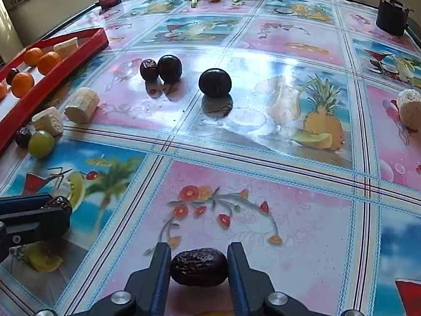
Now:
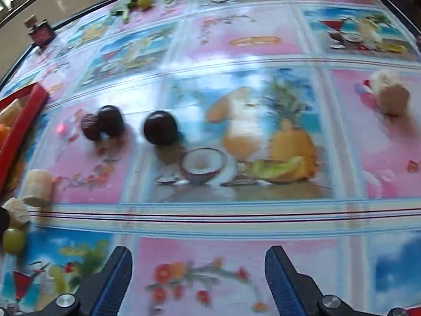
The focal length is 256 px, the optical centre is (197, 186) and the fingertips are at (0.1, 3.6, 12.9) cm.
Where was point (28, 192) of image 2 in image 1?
[74, 103]
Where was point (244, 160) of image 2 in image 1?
[281, 124]
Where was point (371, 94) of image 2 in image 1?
[396, 110]
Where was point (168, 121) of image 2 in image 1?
[225, 77]
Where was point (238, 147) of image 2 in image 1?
[278, 114]
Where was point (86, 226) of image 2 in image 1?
[122, 144]
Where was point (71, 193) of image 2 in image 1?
[113, 117]
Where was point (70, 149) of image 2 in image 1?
[121, 85]
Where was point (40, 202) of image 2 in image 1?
[82, 116]
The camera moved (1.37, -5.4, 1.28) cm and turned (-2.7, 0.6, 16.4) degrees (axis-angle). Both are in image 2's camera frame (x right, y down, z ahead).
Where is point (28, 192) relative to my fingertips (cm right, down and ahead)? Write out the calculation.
In image 1: (74, 103)
Lens distortion: too large to triangulate
Estimated depth ~ 18.3 cm
Right of the camera ~ -14.3 cm
Down from the camera ~ 0.5 cm
Offset = (right, down, depth) - fingertips = (-14.3, 0.5, 18.3) - (0.1, 3.6, 12.9) = (-14.4, -3.1, 5.4) cm
Is that point where the fingertips would close? no
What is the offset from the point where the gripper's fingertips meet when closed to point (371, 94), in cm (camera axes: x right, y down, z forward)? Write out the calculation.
In image 1: (396, 110)
Lens distortion: too large to triangulate
Estimated depth ~ 16.3 cm
Right of the camera ~ 14.2 cm
Down from the camera ~ -7.6 cm
Offset = (right, down, depth) - fingertips = (14.2, -7.6, 16.3) - (0.1, 3.6, 12.9) = (14.1, -11.2, 3.4) cm
Is that point where the fingertips would close? no
